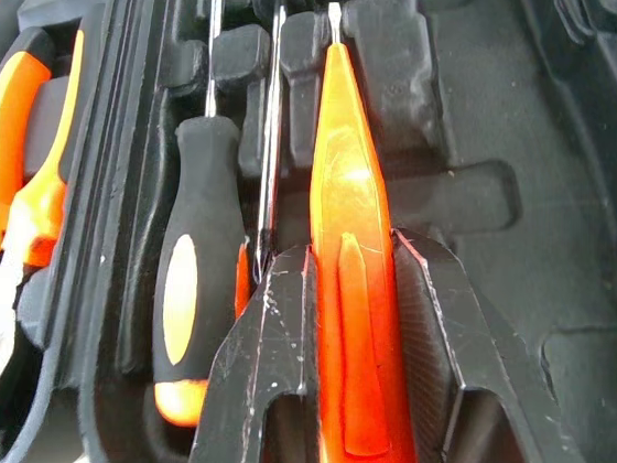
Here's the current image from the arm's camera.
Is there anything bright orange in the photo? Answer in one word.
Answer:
Yes
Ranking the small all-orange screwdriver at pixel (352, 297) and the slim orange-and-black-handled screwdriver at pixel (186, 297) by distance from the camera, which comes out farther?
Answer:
The slim orange-and-black-handled screwdriver
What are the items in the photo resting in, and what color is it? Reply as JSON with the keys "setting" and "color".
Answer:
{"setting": "molded plastic tool case", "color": "black"}
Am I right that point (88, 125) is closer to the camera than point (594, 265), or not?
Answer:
No
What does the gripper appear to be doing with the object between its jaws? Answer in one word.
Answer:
Grasping
